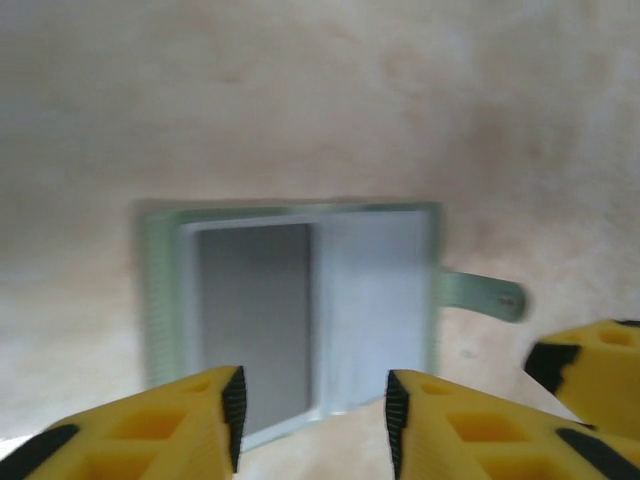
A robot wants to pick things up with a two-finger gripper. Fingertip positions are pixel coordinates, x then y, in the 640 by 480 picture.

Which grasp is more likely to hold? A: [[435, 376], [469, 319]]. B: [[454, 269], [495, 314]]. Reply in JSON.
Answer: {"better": "B", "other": "finger_hits_object"}

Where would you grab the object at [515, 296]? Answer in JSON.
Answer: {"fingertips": [[467, 335], [486, 252]]}

